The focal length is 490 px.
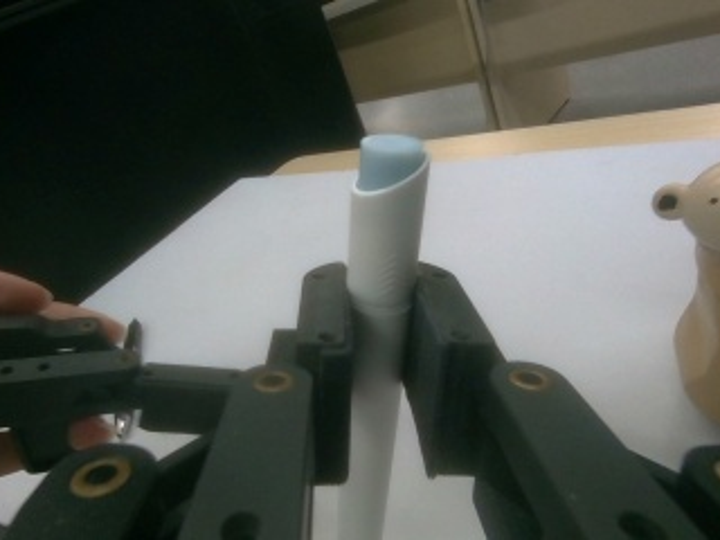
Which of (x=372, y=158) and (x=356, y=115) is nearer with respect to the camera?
(x=372, y=158)

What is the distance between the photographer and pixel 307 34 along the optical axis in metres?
1.324

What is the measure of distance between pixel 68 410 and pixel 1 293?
0.053 m

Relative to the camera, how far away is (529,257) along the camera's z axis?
11.78 inches

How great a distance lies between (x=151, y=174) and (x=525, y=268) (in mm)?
1044

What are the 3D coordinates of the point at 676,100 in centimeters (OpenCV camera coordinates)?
(110.1, -59.4, 176.0)

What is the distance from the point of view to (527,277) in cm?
28.5

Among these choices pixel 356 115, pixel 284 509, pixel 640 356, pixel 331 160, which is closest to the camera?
pixel 284 509

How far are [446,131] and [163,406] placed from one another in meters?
2.228

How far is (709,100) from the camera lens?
168.0cm

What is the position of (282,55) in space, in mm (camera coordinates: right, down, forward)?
(-214, -590, 1329)

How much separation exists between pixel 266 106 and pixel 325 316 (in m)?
1.382

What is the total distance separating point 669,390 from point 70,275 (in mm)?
1090

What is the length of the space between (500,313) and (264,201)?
0.358 metres

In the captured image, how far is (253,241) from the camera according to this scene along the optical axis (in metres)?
0.477

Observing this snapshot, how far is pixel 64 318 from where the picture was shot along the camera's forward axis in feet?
0.541

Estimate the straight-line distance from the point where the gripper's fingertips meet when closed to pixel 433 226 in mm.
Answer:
266

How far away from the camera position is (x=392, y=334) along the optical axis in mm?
93

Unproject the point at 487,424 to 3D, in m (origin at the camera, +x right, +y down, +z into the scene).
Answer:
(0.019, 0.023, 0.073)

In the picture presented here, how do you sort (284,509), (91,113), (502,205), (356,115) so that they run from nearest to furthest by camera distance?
(284,509) → (502,205) → (91,113) → (356,115)

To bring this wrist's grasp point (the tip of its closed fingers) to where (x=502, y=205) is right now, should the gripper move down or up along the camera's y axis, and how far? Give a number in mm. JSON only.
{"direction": "up", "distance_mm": 53}

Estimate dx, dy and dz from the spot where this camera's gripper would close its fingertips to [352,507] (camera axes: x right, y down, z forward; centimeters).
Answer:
(-0.4, 5.0, 0.3)

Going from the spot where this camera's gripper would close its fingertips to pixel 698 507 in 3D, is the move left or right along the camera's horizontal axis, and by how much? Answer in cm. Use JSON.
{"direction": "right", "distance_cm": 3.4}

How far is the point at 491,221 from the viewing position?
0.347m

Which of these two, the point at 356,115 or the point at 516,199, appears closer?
the point at 516,199

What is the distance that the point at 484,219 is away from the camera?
1.151 feet

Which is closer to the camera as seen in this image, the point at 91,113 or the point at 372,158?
the point at 372,158
